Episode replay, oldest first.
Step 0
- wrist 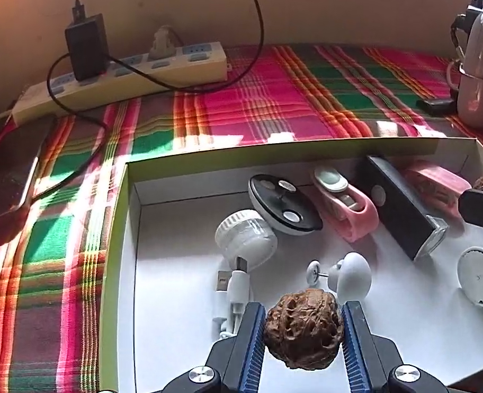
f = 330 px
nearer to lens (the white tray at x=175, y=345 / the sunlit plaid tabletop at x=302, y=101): The white tray.
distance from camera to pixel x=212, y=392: 7.2 centimetres.
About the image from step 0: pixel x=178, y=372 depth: 12.8 centimetres.
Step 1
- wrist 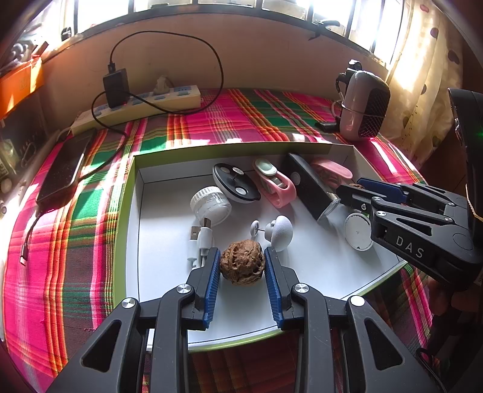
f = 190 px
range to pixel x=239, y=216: 15.4 centimetres.
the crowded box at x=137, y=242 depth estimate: 12.7 centimetres.
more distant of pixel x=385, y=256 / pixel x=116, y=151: Pixel x=116, y=151.
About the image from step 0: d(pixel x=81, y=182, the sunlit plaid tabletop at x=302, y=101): 20.8 centimetres.
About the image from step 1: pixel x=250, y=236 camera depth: 14.4 centimetres.
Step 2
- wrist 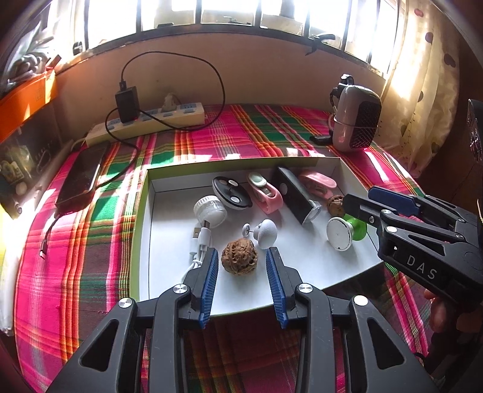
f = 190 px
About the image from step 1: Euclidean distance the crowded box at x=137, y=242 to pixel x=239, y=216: 8.6 centimetres.
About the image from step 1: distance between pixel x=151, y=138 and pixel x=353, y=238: 26.0 centimetres.
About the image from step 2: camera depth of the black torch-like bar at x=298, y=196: 18.2 centimetres.
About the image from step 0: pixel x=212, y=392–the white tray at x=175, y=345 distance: 7.2 centimetres.
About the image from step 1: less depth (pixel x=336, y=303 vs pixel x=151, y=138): Pixel x=336, y=303.
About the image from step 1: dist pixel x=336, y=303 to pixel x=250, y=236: 8.6 centimetres.
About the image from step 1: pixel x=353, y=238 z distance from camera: 14.0 centimetres.
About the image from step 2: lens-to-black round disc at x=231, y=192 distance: 18.4 centimetres.
